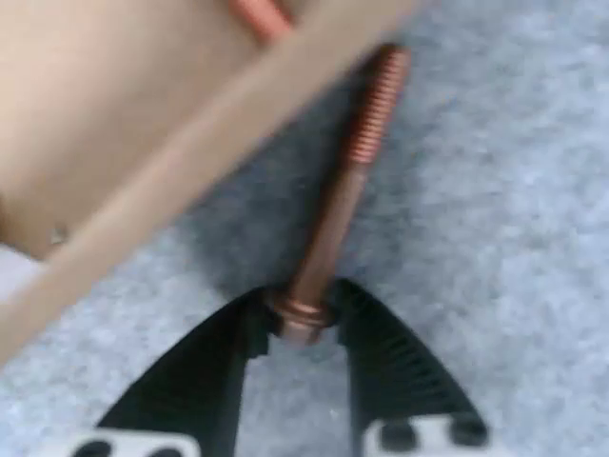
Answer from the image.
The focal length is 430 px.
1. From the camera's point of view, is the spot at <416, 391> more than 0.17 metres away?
no
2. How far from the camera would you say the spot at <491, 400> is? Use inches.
The spot at <491, 400> sits about 5 inches away.
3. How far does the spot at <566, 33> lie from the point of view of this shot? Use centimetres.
Approximately 10 centimetres.
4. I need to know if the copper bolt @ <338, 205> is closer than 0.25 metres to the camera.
yes
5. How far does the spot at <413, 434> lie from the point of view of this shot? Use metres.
Roughly 0.07 metres from the viewpoint.
